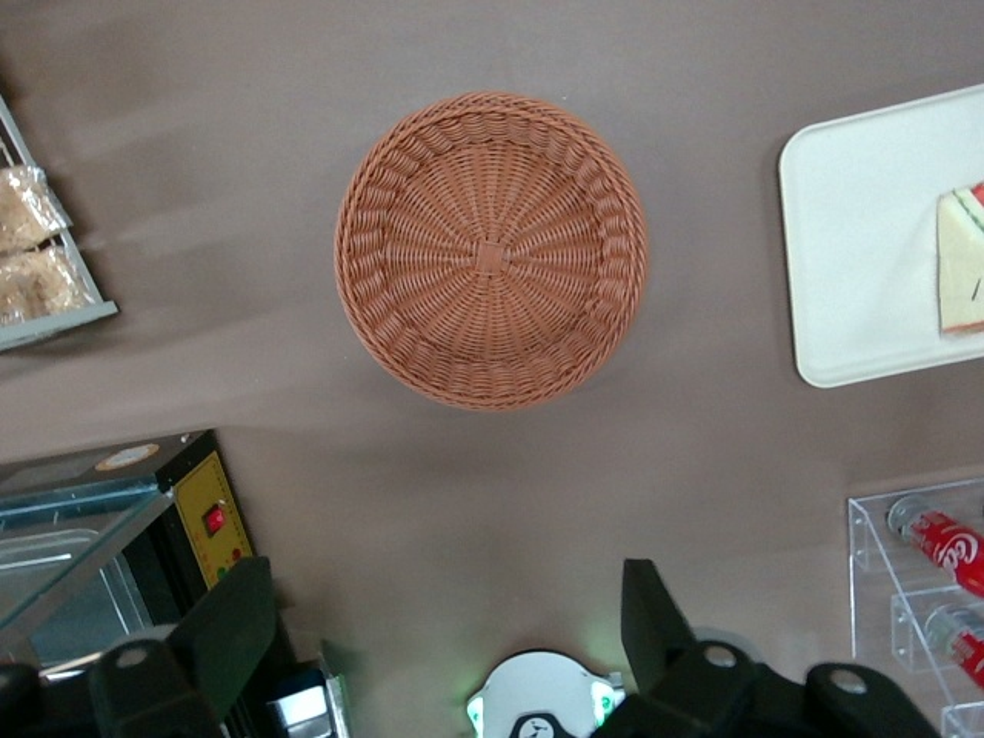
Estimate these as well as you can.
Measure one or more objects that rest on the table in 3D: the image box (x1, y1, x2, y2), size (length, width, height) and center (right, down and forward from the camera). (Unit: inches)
- round wicker basket: [335, 92, 647, 411]; [11.2, 11.1, 2.3]; [-0.1, -4.2, 23.0] in

